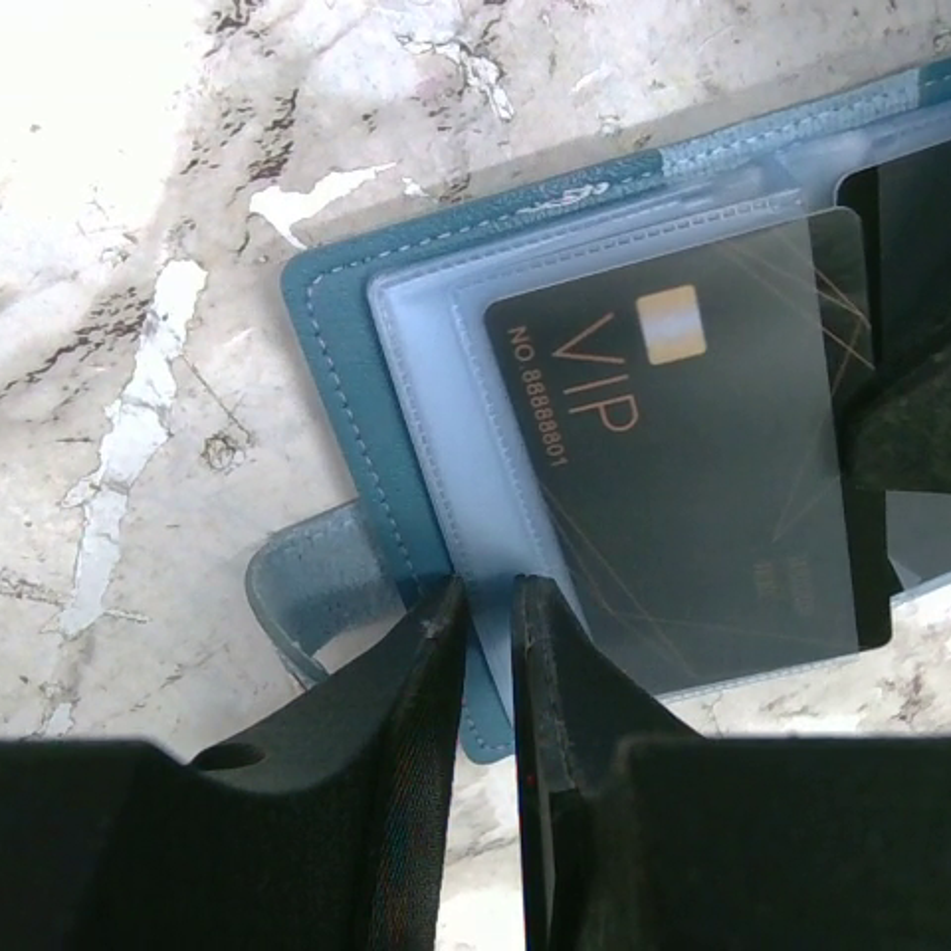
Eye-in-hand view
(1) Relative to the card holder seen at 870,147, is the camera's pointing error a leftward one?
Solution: yes
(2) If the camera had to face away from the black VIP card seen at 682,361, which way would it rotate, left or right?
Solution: left
